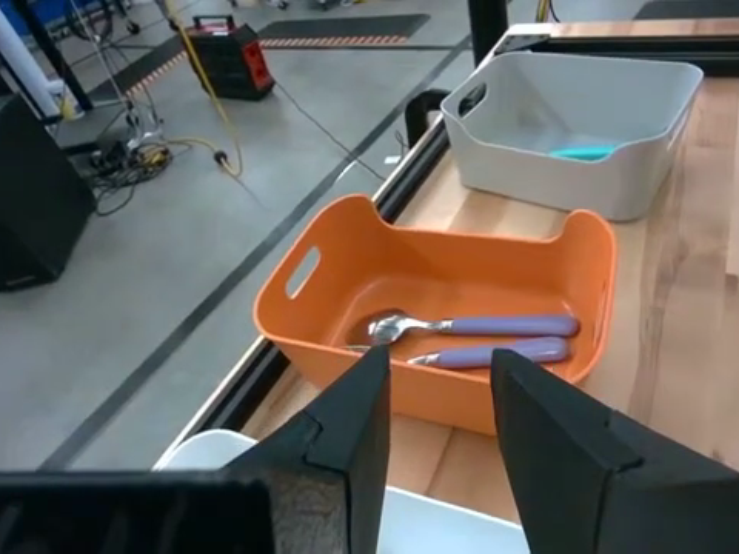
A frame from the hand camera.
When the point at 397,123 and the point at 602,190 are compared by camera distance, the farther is the point at 397,123.
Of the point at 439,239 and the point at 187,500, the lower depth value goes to the point at 187,500.
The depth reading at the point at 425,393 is 0.270 metres.
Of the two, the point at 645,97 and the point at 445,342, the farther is the point at 645,97.
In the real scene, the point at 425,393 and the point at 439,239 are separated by 0.135 metres, point to point.
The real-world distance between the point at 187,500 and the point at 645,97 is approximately 0.499 metres.
